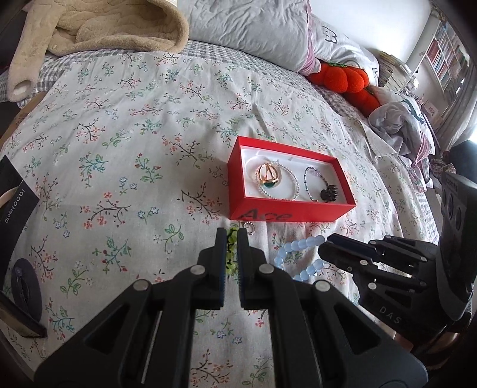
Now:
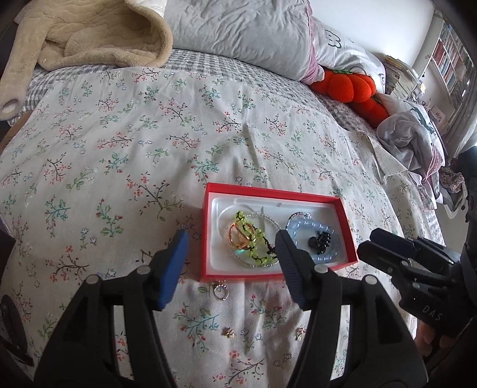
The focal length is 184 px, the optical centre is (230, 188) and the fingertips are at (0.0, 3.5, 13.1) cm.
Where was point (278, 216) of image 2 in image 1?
[291, 167]
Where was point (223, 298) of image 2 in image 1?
[251, 233]
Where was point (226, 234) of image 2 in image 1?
[254, 174]
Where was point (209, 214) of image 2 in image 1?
[241, 158]
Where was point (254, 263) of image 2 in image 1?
[277, 197]
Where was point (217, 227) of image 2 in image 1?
[246, 170]
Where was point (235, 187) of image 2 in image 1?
[259, 142]
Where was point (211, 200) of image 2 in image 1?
[240, 150]
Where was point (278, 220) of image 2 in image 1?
[292, 170]
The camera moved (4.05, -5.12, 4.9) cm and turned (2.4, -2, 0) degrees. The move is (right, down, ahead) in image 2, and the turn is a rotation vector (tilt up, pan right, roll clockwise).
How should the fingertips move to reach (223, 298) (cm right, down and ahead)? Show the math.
Same point in image 1: (251, 233)
Lens distortion: too large to triangulate
Depth by eye ≈ 16.7 cm
Right of the camera ≈ -0.7 cm
Down from the camera ≈ 11.5 cm
From the fingertips = (right, down, depth) - fingertips = (-0.7, 11.5, 16.7) - (0.0, 3.5, 13.1) = (-0.7, 8.0, 3.6) cm
Between the fingers? no
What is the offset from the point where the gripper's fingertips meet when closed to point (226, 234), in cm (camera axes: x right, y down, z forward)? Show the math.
Same point in image 1: (254, 174)
Lens distortion: small
With the camera's turn undone = (254, 174) rotated by (-2.4, 2, 0) degrees = (261, 182)
Shift in y = 182 - 234 = -52 px
Pixels from centre = 182 - 188 = -6 px
Depth = (focal length · move down - pixels from centre · move ahead) / shift = (184 · (-5.12) - (-6) · 4.9) / (-52) = (-942.08 - (-29.4)) / (-52) = -912.68 / (-52) = 17.6 cm
Right of the camera = (x - centre x) · depth / focal length = (226 - 230) · 17.6 / 184 = -0.4 cm
Down from the camera = (y - centre y) · depth / focal length = (234 - 188) · 17.6 / 184 = 4.4 cm
From the fingertips = (right, down, depth) - fingertips = (-0.4, 4.4, 17.6) - (0.0, 3.5, 13.1) = (-0.4, 0.9, 4.5) cm
Between the fingers? no
